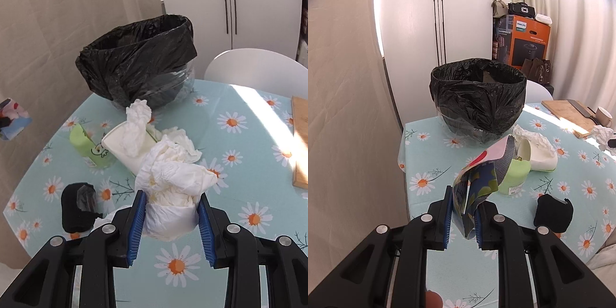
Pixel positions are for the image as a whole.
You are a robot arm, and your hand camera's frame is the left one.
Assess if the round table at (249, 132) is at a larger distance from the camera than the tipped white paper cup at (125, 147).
Yep

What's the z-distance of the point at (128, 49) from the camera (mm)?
About 256 mm

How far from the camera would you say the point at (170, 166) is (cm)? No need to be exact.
About 11 cm

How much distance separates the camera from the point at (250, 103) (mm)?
About 364 mm

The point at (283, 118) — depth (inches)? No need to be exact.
About 12 in

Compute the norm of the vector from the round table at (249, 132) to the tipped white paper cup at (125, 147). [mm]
About 241 mm

